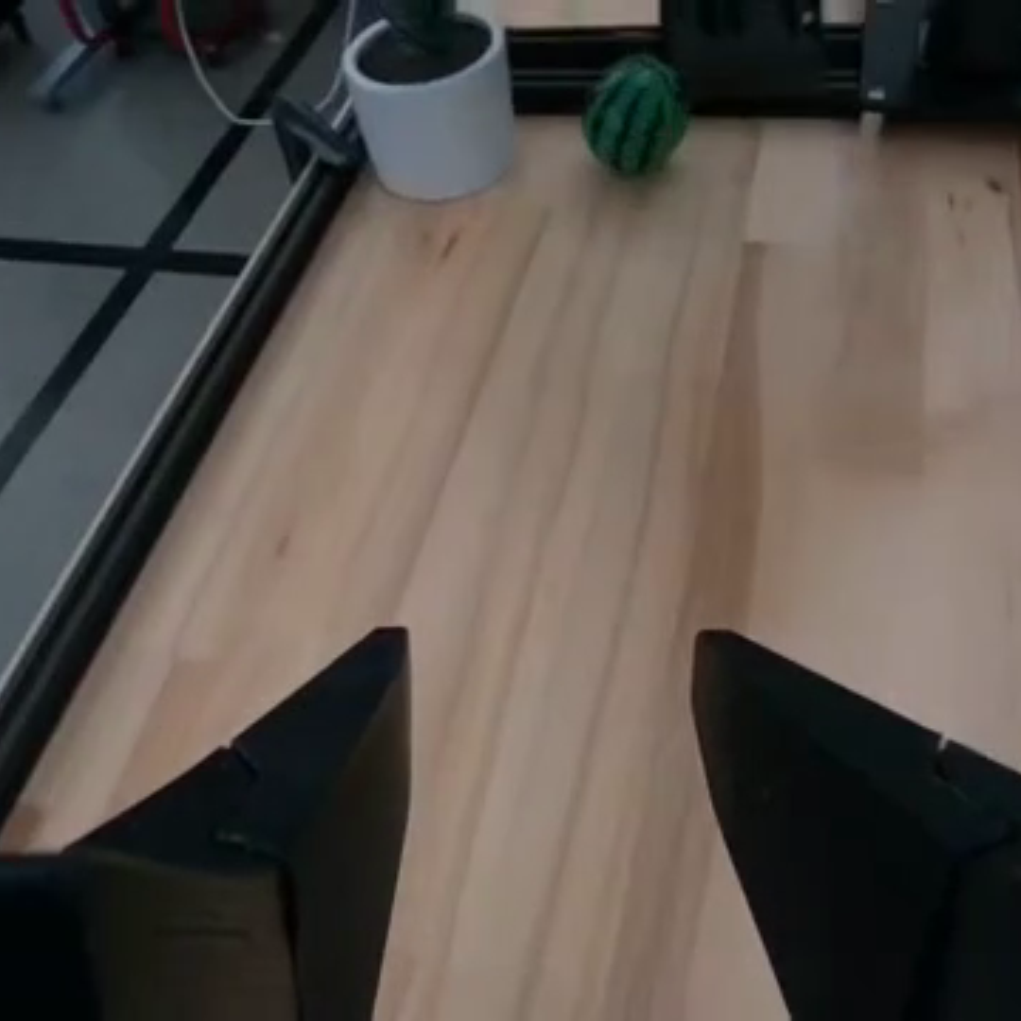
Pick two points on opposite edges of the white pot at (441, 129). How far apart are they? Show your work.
Physical size ≈ 9.1 cm
Edge pixels: (355, 117), (510, 99)
Size in the image = √((510 − 355)² + (117 − 99)²) = 156 px
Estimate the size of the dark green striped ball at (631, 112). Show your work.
Physical size ≈ 5.6 cm
Edge pixels: (594, 88), (677, 143)
Size in the image = √((677 − 594)² + (143 − 88)²) = 100 px
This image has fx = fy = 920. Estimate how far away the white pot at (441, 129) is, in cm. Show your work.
Depth = focal length × physical size / size in the image = 920 × 9.1 / 156 = 53.7 cm
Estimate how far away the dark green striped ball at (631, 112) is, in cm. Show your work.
Depth = focal length × physical size / size in the image = 920 × 5.6 / 100 = 51.5 cm
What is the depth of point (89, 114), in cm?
243.9
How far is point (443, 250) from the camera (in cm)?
53.6
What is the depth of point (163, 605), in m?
0.42
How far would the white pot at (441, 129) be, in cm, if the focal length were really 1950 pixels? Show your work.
Depth = focal length × physical size / size in the image = 1950 × 9.1 / 156 = 113.8 cm
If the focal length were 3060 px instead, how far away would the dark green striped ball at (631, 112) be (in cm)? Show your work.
Depth = focal length × physical size / size in the image = 3060 × 5.6 / 100 = 171.4 cm
